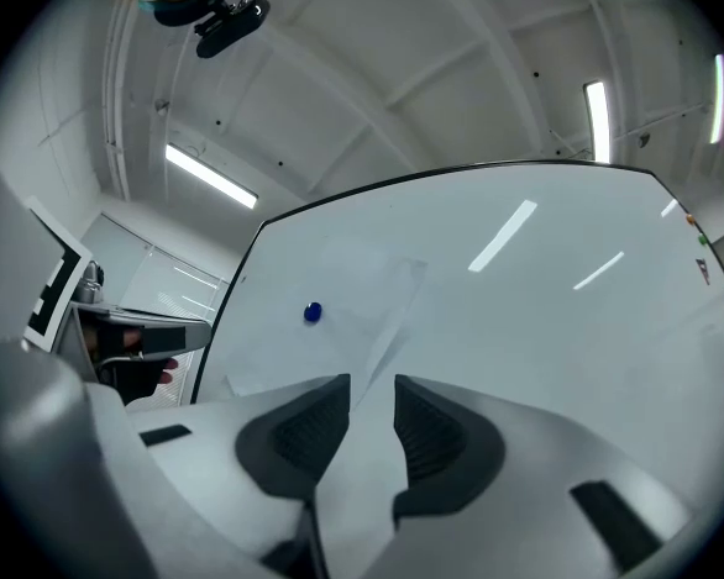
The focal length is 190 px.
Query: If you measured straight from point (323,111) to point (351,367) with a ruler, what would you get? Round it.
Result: 2.7 m
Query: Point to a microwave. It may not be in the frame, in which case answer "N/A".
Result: N/A
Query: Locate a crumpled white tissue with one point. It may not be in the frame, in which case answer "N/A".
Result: N/A
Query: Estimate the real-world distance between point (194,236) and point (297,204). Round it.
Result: 1.7 m
